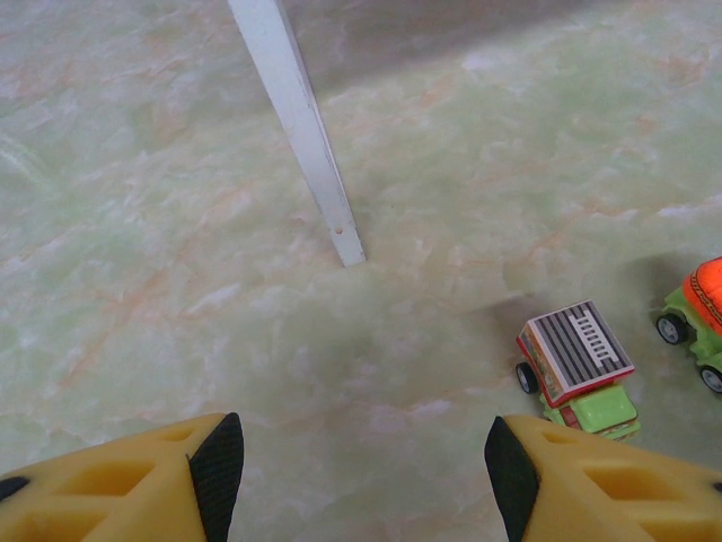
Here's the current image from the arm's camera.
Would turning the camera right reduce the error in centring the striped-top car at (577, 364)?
Yes
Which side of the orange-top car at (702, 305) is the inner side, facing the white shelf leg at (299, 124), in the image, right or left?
Left
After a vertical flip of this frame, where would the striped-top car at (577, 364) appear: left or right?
Right
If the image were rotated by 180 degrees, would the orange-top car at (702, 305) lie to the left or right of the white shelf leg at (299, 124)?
Left
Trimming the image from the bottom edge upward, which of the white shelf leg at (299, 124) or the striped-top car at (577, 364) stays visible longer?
The white shelf leg
